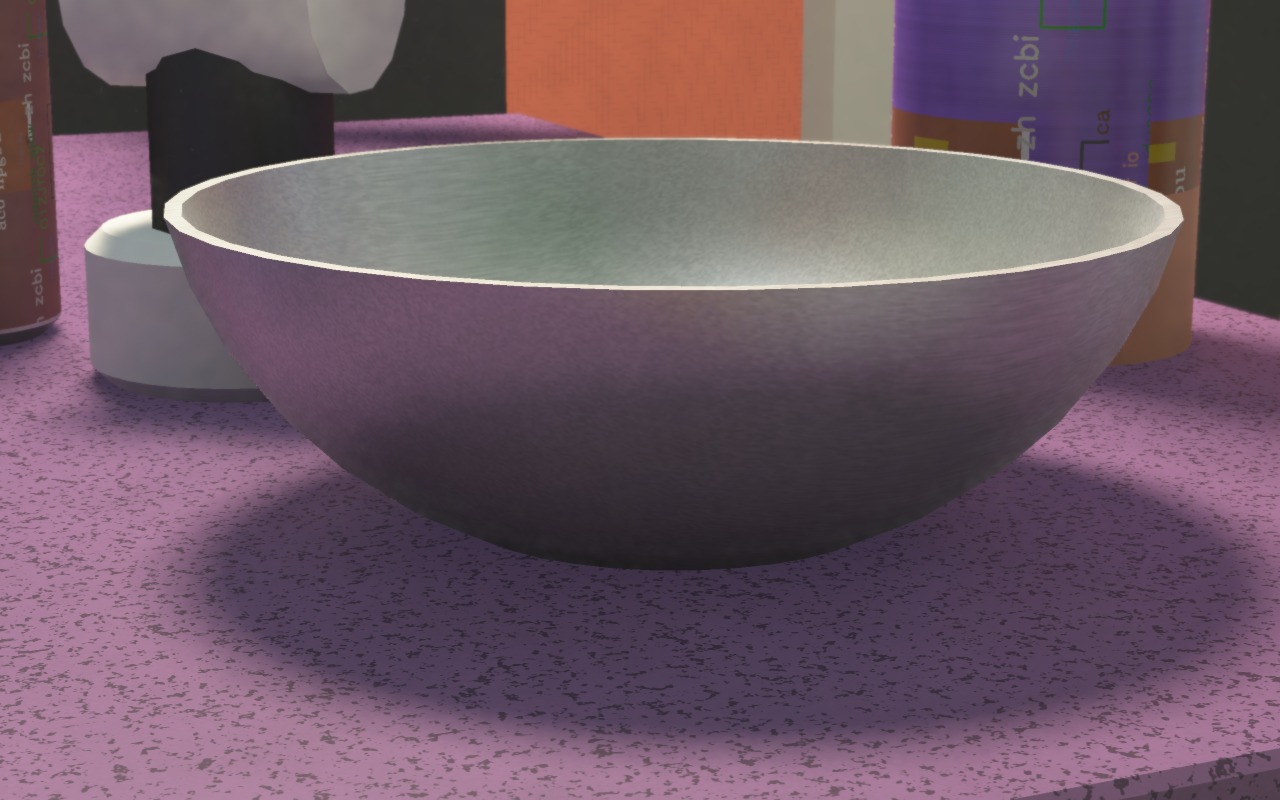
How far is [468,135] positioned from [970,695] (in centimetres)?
68.6

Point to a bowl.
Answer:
[672,372]

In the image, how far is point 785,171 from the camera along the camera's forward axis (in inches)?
20.50

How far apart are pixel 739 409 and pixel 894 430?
0.03m

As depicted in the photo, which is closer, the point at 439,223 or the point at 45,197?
the point at 439,223

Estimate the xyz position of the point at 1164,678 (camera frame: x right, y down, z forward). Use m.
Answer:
(0.078, 0.042, 0.361)

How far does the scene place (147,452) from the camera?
492mm

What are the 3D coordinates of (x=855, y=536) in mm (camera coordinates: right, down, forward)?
(36, 23, 408)

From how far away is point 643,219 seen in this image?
0.52 meters

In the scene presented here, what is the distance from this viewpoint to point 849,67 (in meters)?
2.40

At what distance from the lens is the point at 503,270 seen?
20.15 inches

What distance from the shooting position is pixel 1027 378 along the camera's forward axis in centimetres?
38.4

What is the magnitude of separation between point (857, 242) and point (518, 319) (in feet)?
0.55

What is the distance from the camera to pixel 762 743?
0.34m

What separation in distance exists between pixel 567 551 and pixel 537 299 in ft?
0.21

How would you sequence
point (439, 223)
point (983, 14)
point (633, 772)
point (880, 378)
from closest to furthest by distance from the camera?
point (633, 772)
point (880, 378)
point (439, 223)
point (983, 14)

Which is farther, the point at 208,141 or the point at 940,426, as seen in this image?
the point at 208,141

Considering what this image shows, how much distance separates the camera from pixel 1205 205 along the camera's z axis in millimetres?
3380
